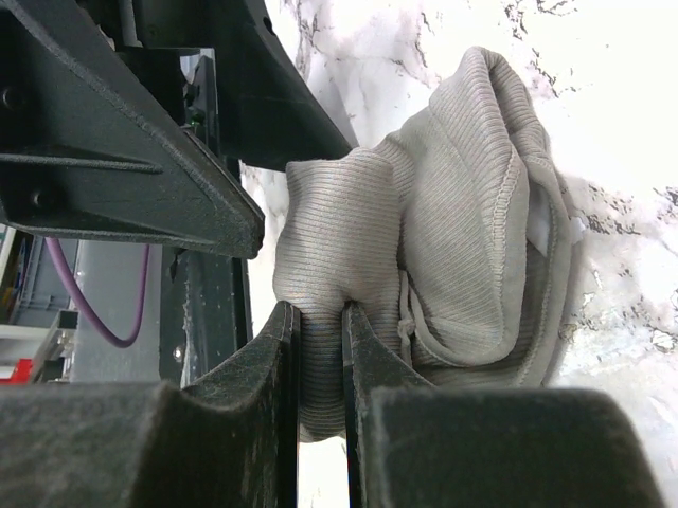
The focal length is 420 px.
Question: Quick one: the point at x=327, y=31 nearer the lens than the point at x=323, y=412?
Answer: nope

Question: The point at x=545, y=392 closer than 5 centimetres to the lens?
Answer: yep

Question: When you look at this photo, can you tell me which of the two, the point at x=348, y=84 or the point at x=245, y=376, is positioned farther away from the camera that took it? Tell me briefly.
Answer: The point at x=348, y=84.

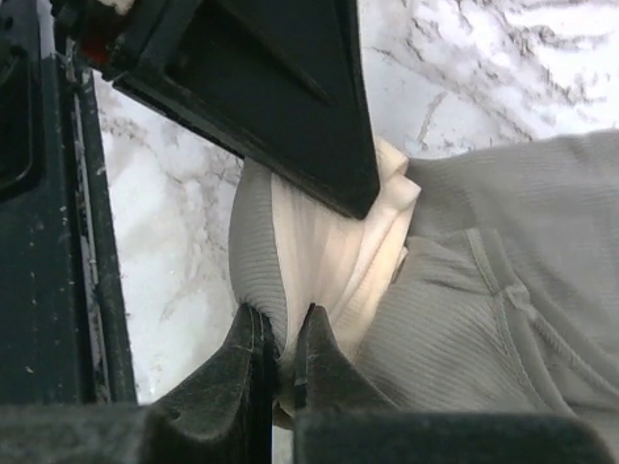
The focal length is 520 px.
Question: Quick one: the point at x=569, y=159 nearer the lens than the point at x=440, y=120?
Answer: yep

Question: The point at x=588, y=364 closer than 30 centimetres to the lens?
Answer: yep

Question: When you look at this photo, can you tell me which of the two, the point at x=498, y=80 or the point at x=355, y=9, is positioned farther away from the camera that took it? Tell me briefly.
Answer: The point at x=498, y=80.

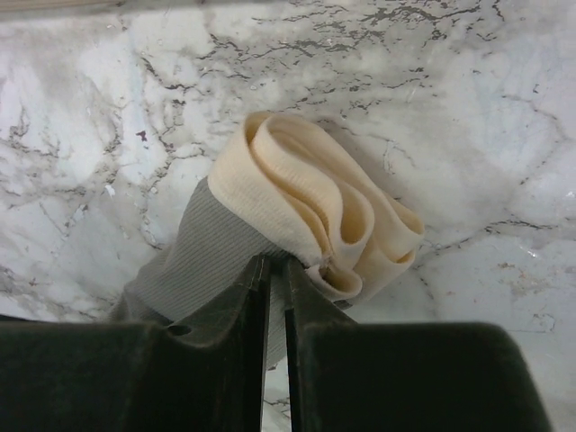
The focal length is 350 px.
Question: Quick one: the point at x=498, y=148 nearer the lens than the point at x=168, y=412?
Answer: nope

Question: The point at x=125, y=238 closer than 16 centimetres to the lens?
Answer: nope

Question: When you look at this photo, can you tell me which of the two, the point at x=76, y=307 or the point at x=255, y=386, is positioned farther away from the camera that took it? Tell me briefly.
Answer: The point at x=76, y=307.

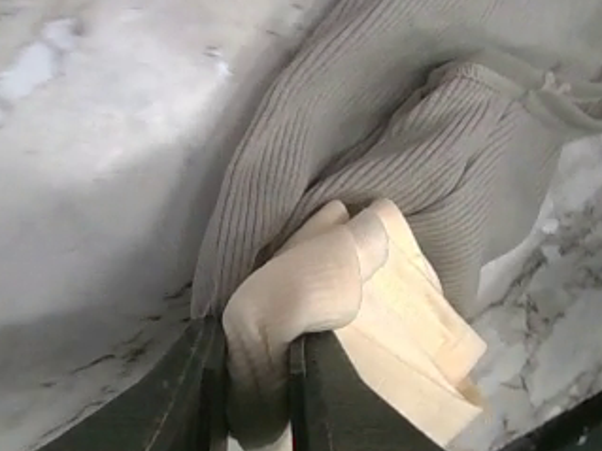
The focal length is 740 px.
Question: Quick one: the point at x=82, y=78 nearer the lens than the point at x=567, y=285?
Answer: yep

Question: The point at x=183, y=159 closer than 29 centimetres to the lens?
Answer: yep

Question: When you look at this photo, can you tell me which of the two, the point at x=519, y=359 or the point at x=535, y=68, is positioned farther away from the camera that took it? Tell me briefly.
Answer: The point at x=519, y=359.

